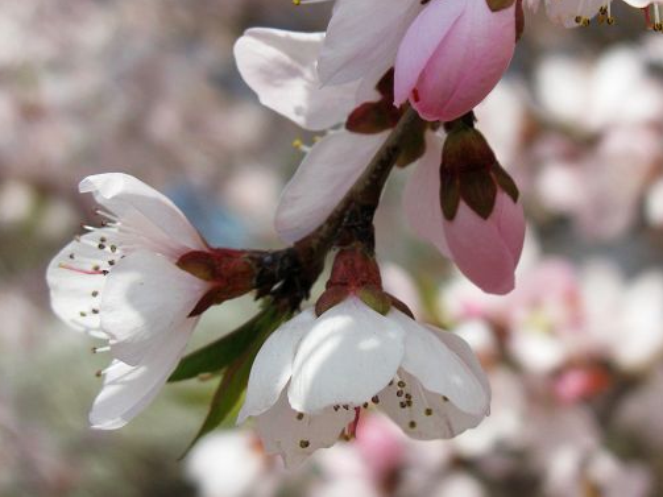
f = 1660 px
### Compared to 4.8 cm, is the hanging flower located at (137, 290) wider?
No.

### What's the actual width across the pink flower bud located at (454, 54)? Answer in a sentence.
For the pink flower bud located at (454, 54), the width is 1.2 cm.

